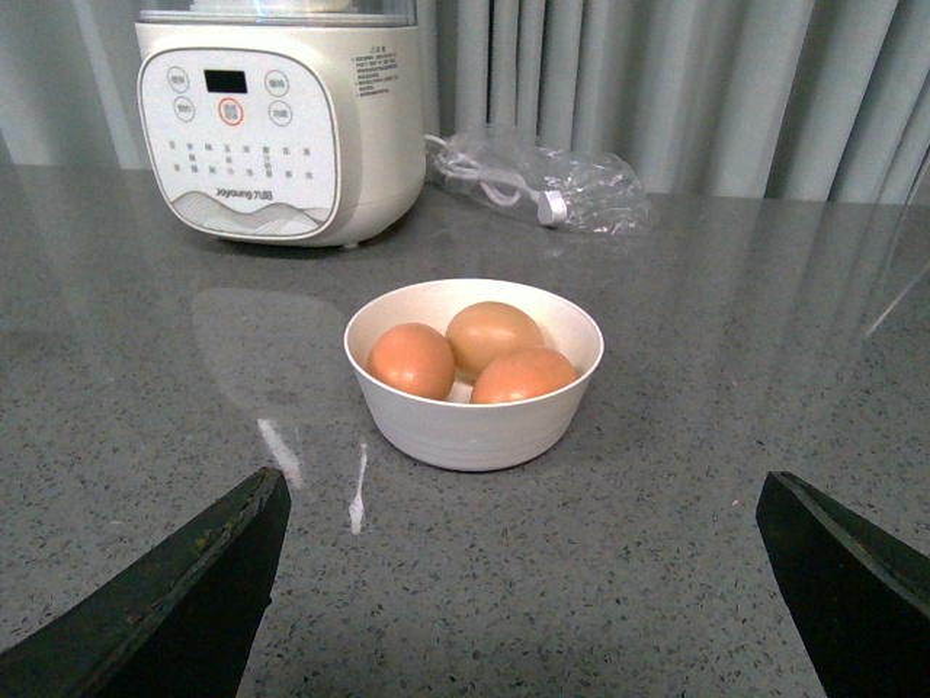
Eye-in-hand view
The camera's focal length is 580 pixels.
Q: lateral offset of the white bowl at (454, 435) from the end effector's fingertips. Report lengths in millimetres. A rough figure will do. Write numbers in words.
Left: thirteen millimetres.
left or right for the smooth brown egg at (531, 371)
Right.
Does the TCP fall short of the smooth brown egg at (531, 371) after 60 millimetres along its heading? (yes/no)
Yes.
